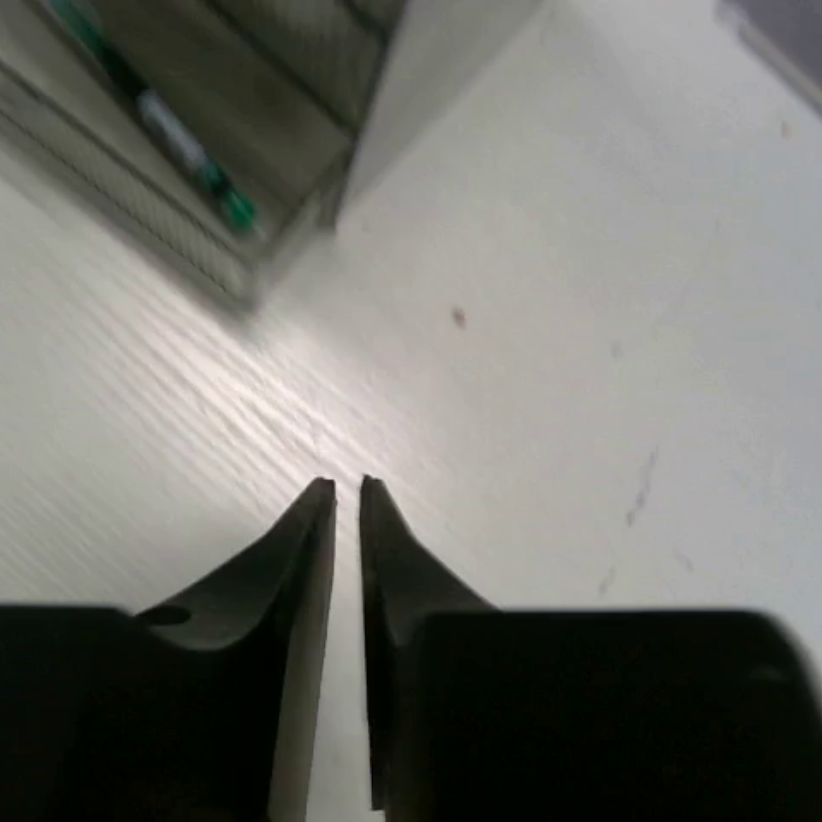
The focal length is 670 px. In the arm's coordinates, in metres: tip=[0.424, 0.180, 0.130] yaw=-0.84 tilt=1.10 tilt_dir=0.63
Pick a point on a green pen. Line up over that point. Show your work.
Green pen: pixel (163, 124)
Going straight down, the gripper lands at: (301, 520)
Gap right in the picture ≈ -0.060 m
Gap up in the picture ≈ 0.157 m
Picture right, in the arm's axes = (cos(yaw), sin(yaw)) = (cos(-0.84), sin(-0.84)) = (0.667, -0.745)
Picture up, in the arm's axes = (-sin(yaw), cos(yaw)) = (0.745, 0.667)
Move = gap right × picture right + gap up × picture up = -0.060 × (0.667, -0.745) + 0.157 × (0.745, 0.667) = (0.077, 0.149) m
Target = tip + move = (0.424, 0.180) + (0.077, 0.149) = (0.501, 0.329) m
Distance to move = √(0.077² + 0.149²) = 0.168 m
Already lined up (within 0.02 m)? 0.168 ≥ 0.02, so no
